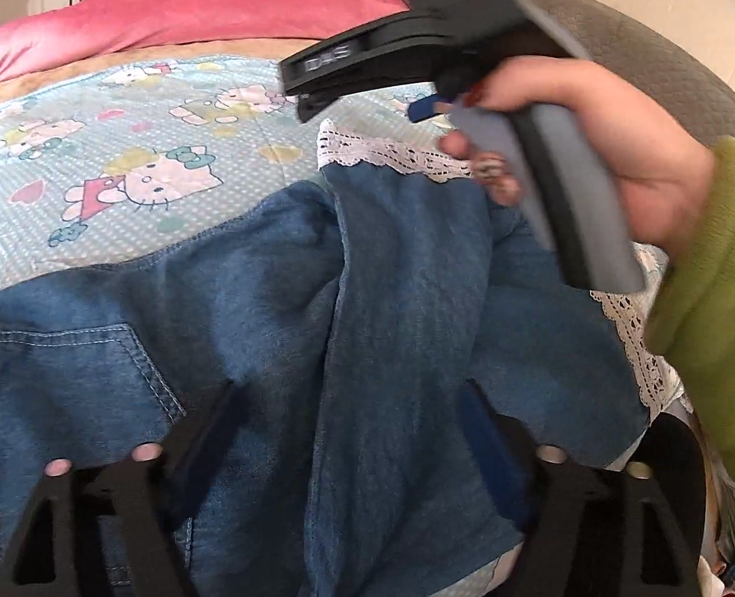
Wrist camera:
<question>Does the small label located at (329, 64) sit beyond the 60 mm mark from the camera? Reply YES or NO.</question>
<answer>YES</answer>
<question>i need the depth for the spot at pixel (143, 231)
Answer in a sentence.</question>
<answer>From the viewpoint of this photo, the spot at pixel (143, 231) is 168 mm away.</answer>
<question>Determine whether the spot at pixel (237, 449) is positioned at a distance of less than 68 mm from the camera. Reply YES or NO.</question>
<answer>NO</answer>
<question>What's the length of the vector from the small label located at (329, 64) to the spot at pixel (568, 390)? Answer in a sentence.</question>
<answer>The distance separating the small label located at (329, 64) and the spot at pixel (568, 390) is roughly 212 mm.</answer>
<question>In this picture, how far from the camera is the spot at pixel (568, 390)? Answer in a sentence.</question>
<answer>From where the picture was taken, the spot at pixel (568, 390) is about 166 mm away.</answer>
